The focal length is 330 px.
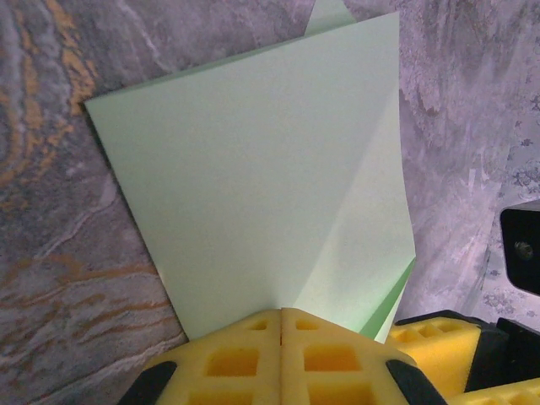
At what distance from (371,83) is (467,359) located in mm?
139

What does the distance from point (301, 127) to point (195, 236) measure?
0.123 ft

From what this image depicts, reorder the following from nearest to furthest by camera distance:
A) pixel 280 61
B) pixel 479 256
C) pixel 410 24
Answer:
pixel 280 61
pixel 410 24
pixel 479 256

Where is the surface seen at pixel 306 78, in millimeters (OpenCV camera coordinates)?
(8, -30, 80)

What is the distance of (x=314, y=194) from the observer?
92 mm

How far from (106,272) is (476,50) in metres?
0.24

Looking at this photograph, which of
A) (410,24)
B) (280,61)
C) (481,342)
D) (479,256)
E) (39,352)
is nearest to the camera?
(39,352)

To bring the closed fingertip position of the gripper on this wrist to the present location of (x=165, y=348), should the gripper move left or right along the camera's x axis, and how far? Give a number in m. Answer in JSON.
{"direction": "left", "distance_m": 0.024}

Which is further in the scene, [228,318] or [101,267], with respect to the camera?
[228,318]

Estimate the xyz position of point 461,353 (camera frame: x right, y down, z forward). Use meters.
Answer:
(0.089, 0.071, 0.155)

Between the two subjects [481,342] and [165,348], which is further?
[481,342]

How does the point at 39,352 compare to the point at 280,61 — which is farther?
the point at 280,61

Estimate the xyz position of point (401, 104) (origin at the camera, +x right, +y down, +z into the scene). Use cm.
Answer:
(5.2, -4.0, 13.4)

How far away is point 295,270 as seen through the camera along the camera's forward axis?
93mm

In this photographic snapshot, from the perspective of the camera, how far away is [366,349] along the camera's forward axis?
0.218 ft

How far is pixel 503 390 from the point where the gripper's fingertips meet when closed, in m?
0.09

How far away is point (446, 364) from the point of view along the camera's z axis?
154mm

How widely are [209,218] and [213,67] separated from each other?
0.03 meters

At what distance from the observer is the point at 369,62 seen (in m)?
0.10

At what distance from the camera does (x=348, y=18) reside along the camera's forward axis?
0.09m

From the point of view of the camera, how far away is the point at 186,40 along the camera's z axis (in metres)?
0.06

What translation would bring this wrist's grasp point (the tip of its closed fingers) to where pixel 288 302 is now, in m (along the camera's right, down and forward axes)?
(0.003, -0.007, 0.001)

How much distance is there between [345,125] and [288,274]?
0.05 m

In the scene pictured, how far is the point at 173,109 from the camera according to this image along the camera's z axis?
0.06 meters

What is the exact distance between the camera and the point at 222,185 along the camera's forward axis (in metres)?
0.07

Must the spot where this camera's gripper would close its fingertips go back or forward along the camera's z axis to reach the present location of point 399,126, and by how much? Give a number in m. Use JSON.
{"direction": "forward", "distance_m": 0.044}

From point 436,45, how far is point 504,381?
0.542 feet
